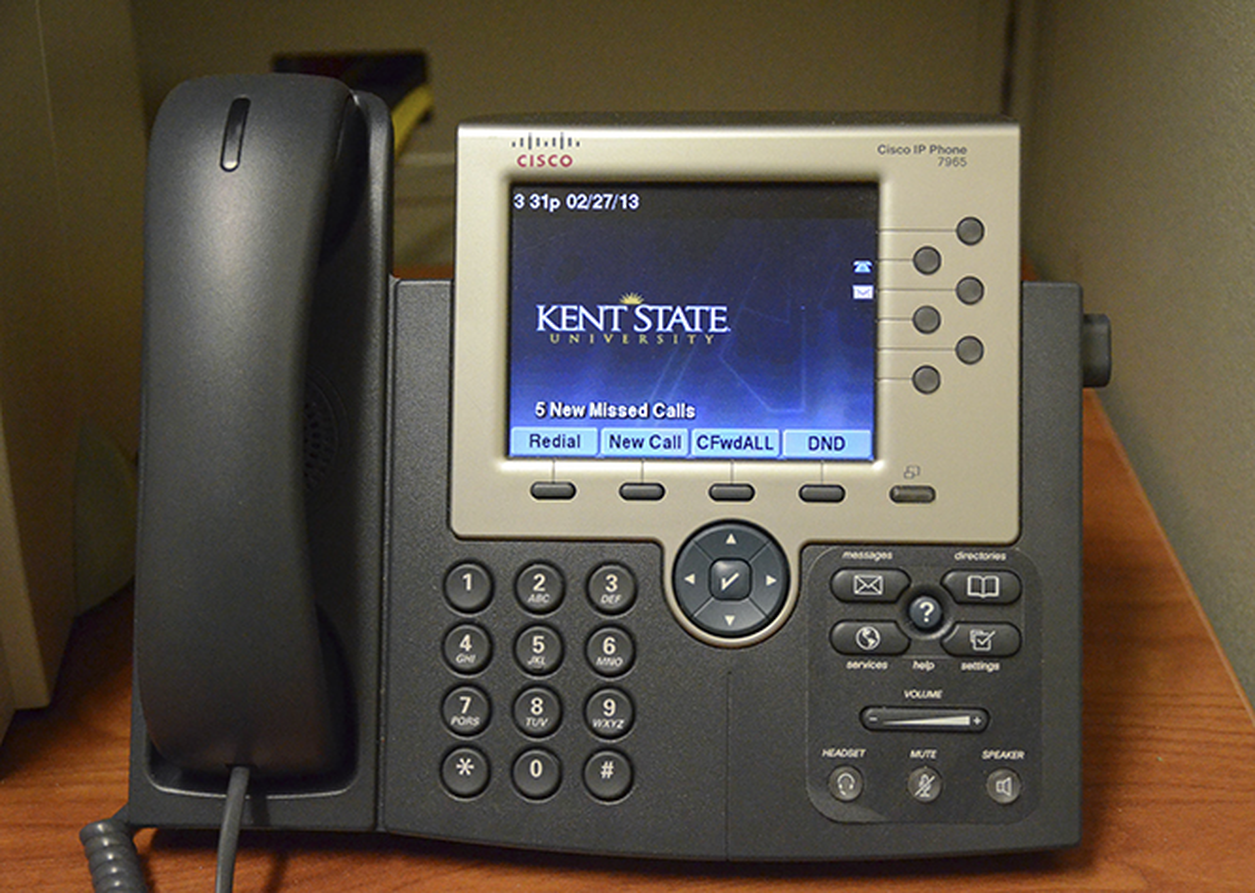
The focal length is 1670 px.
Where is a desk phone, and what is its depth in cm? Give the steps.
Location: (612, 484)
Edge pixels: (144, 431), (1080, 544)
Span in the image = sqrt((1080 - 144)^2 + (544 - 431)^2) = 943 px
Actual span: about 26.6 cm
Depth = focal length * actual span / span in the image = 1670 * 26.6 / 943 = 47.1 cm
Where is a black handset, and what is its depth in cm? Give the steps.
Location: (261, 423)
Edge pixels: (255, 775), (272, 78)
Span in the image = sqrt((272 - 255)^2 + (775 - 78)^2) = 697 px
Actual span: about 18.8 cm
Depth = focal length * actual span / span in the image = 1670 * 18.8 / 697 = 45.0 cm
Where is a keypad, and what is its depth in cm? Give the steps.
Location: (540, 680)
Edge pixels: (525, 801), (559, 563)
Span in the image = sqrt((559 - 525)^2 + (801 - 563)^2) = 240 px
Actual span: about 6.7 cm
Depth = focal length * actual span / span in the image = 1670 * 6.7 / 240 = 46.6 cm
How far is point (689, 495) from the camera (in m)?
0.474
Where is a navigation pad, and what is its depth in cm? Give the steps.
Location: (731, 580)
Edge pixels: (686, 616), (778, 546)
Span in the image = sqrt((778 - 686)^2 + (616 - 546)^2) = 116 px
Actual span: about 3.3 cm
Depth = focal length * actual span / span in the image = 1670 * 3.3 / 116 = 47.5 cm
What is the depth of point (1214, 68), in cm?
54.4
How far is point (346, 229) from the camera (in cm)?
48.1
